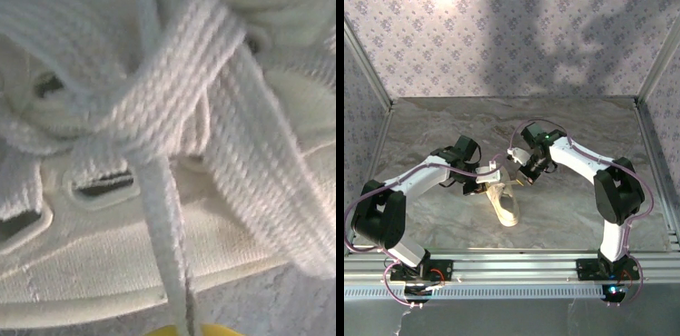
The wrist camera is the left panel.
farther item, the spot at (x=21, y=318) vs the knot at pixel (x=164, y=87) = spot at (x=21, y=318)
sensor-to-spot at (x=140, y=233) distance (cm) = 11
depth at the spot at (x=6, y=74) (cm) = 11
sensor-to-spot at (x=276, y=61) distance (cm) = 8
